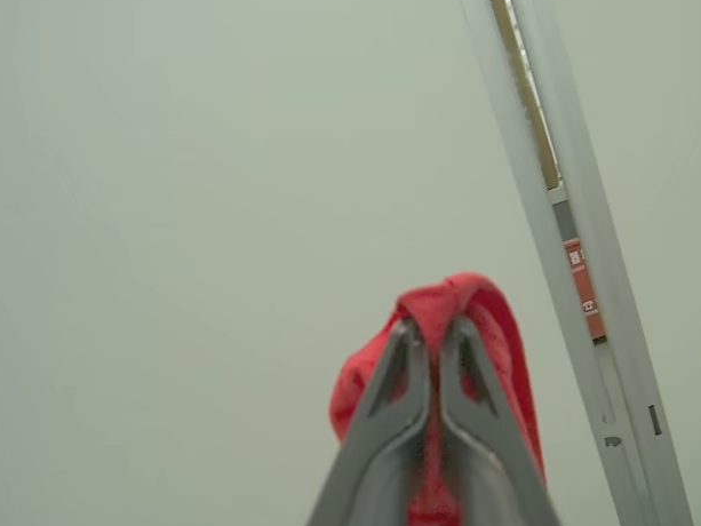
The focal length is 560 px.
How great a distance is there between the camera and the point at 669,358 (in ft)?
1.823

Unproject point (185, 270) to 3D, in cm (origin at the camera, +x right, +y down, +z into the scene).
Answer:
(-16.0, 0.8, 57.1)

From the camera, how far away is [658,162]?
0.555 metres

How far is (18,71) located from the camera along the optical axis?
0.570 metres

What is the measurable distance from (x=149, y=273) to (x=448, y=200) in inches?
12.04

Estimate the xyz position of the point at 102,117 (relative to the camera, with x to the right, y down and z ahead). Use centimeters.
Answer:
(-23.5, -13.9, 57.0)

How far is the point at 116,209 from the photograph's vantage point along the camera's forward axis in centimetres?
57.1

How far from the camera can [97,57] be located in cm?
57.0

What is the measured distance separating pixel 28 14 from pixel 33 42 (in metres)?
0.027

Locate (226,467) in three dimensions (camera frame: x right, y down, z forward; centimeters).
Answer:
(-12.4, 20.7, 56.8)

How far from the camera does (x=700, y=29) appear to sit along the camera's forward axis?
549mm

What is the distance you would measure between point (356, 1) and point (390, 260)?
257mm

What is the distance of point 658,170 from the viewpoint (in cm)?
55.5

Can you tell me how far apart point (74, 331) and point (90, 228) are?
10.2 centimetres

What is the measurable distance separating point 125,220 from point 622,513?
602 millimetres

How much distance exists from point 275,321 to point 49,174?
0.255 meters

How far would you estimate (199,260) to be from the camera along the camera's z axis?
1.874ft

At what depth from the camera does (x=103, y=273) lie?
1.873 feet
